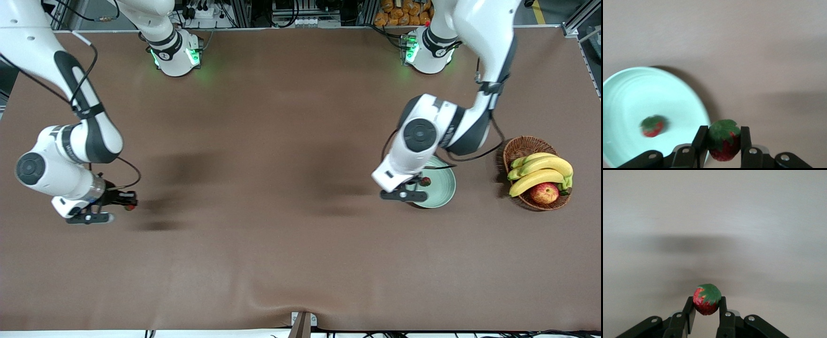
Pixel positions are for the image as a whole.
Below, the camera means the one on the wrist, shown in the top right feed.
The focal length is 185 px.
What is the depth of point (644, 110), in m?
0.30
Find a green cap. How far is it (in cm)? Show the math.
Position in the image: (722, 138)
Edge pixels: (707, 143), (736, 124)
Span in the image = √((736 - 707)² + (143 - 124)²) = 35 px
Physical span ≈ 2.8 cm
Distance = focal length · physical span / span in the image = 185 · 2.8 / 35 = 14.8 cm
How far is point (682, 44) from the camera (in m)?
0.28
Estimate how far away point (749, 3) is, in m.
0.26
